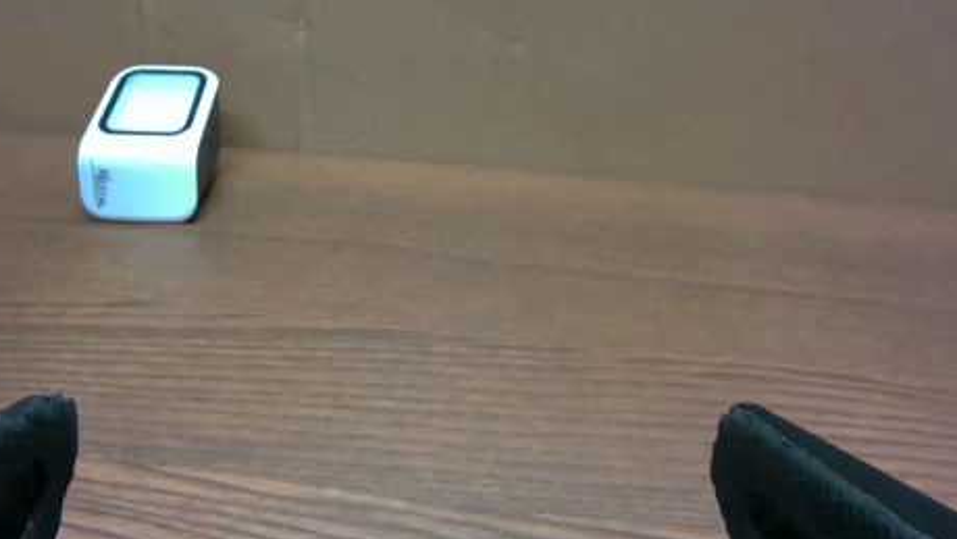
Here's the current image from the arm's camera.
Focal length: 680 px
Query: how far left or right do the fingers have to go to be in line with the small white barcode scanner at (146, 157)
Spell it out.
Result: eighteen centimetres to the left
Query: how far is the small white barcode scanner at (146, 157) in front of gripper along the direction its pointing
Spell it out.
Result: thirty-eight centimetres
